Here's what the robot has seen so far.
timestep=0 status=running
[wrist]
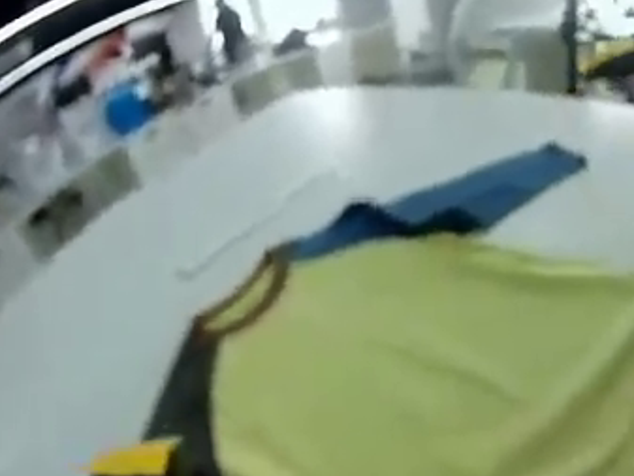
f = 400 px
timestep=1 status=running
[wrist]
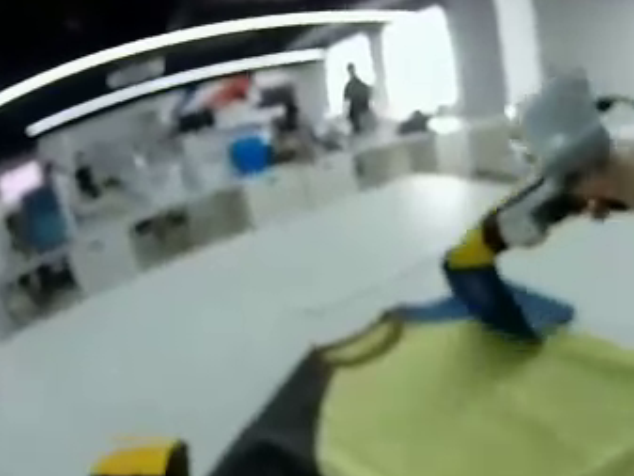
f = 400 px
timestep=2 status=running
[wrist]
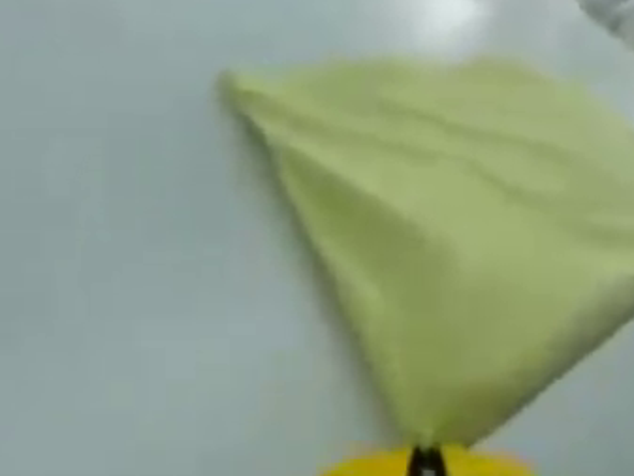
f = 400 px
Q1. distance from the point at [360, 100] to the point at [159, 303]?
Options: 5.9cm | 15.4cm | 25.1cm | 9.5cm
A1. 15.4cm

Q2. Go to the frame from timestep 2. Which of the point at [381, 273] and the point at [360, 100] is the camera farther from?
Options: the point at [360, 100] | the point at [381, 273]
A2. the point at [360, 100]

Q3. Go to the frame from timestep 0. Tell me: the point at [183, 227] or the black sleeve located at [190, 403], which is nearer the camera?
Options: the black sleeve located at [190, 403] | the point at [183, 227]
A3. the black sleeve located at [190, 403]

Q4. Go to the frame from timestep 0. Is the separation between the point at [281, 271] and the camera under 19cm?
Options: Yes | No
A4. No

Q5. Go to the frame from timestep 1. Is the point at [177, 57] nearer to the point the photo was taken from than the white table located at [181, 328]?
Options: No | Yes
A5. No

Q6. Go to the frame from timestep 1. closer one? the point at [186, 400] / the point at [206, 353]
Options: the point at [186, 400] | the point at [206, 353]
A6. the point at [186, 400]

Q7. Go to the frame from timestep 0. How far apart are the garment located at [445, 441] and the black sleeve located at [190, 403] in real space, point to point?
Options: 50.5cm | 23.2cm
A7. 23.2cm

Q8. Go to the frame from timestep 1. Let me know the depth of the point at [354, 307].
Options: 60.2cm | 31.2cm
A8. 60.2cm

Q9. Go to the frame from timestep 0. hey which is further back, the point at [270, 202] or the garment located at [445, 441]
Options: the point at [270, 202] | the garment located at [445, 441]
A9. the point at [270, 202]

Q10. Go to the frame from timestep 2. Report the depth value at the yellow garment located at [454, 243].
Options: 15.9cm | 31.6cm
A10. 15.9cm

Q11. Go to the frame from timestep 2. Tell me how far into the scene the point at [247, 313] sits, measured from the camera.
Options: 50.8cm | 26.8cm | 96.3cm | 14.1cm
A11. 14.1cm

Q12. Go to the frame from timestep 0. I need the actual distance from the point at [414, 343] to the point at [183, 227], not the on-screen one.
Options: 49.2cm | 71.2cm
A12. 49.2cm

